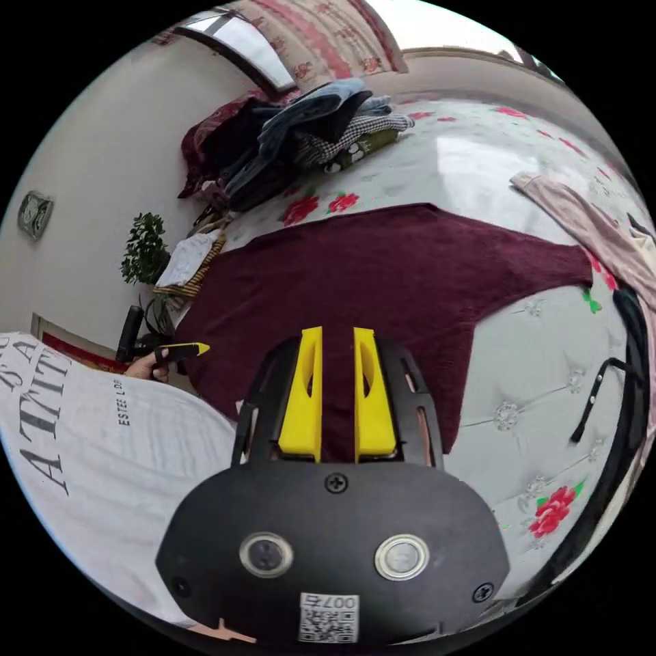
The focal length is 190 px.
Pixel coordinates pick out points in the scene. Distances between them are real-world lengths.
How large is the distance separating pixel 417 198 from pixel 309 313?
296 millimetres

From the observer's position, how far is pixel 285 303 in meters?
0.331

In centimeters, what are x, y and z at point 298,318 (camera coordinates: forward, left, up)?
(30.4, 4.5, 2.2)

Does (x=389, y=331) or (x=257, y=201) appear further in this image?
(x=257, y=201)

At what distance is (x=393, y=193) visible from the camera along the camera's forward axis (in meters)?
0.318

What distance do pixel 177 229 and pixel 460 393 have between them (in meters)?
1.570

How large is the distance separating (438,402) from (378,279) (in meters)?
0.175

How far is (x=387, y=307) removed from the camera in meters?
0.237

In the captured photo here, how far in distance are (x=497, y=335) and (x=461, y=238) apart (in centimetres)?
14.5

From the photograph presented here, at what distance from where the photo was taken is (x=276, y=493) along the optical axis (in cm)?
4.1

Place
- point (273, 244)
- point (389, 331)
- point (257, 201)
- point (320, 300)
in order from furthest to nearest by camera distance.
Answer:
point (257, 201) → point (273, 244) → point (320, 300) → point (389, 331)

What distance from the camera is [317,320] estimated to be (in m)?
0.285

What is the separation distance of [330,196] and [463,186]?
312 millimetres

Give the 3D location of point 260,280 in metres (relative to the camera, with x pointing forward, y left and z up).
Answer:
(0.399, 0.146, 0.115)

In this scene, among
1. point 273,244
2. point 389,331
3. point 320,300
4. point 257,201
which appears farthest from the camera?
point 257,201

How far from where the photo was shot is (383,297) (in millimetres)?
245

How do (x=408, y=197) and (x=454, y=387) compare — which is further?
(x=408, y=197)

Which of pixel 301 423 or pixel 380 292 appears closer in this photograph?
pixel 301 423

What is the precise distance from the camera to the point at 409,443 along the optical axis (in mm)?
56

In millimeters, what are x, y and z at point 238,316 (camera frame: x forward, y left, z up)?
(394, 192, 37)

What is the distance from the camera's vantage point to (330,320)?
27.3cm

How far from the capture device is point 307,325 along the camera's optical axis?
289 millimetres

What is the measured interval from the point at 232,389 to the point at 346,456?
0.241 metres
